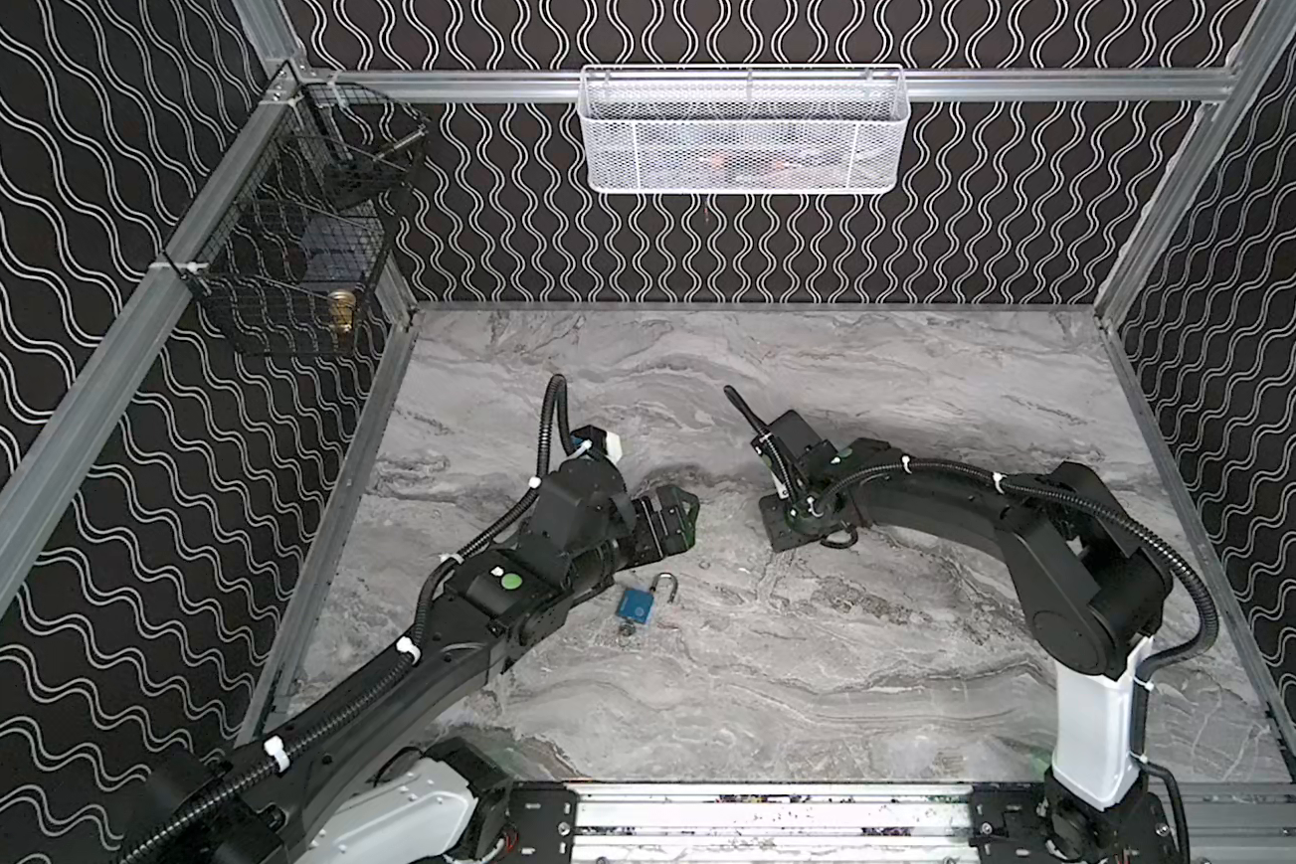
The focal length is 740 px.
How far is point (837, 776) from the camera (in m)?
0.796
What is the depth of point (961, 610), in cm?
90.9
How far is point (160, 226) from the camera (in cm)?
72.5
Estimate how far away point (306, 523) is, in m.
0.995
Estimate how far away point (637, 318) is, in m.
1.207
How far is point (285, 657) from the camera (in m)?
0.917
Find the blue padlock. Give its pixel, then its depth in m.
(636, 605), 0.902 m
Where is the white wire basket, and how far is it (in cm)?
(833, 137), 95.8 cm
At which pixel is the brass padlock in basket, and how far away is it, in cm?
(343, 301), 82.6 cm
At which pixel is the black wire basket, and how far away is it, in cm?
(291, 261), 94.5 cm
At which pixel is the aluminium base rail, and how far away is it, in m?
(562, 832), 0.751 m
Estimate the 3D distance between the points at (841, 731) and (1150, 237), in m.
0.846
